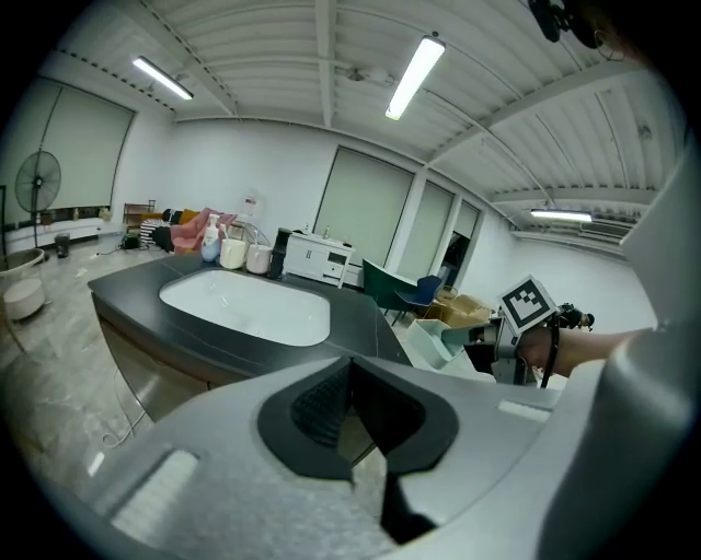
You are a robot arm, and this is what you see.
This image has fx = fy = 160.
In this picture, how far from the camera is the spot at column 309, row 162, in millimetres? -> Around 2632 millimetres
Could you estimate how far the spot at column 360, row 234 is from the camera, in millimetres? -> Around 3202 millimetres
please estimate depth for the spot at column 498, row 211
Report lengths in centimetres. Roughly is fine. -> Around 309 centimetres
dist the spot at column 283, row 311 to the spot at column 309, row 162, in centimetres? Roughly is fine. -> Around 321 centimetres
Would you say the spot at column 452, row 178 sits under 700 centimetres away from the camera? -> Yes
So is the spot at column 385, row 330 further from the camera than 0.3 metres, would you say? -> Yes
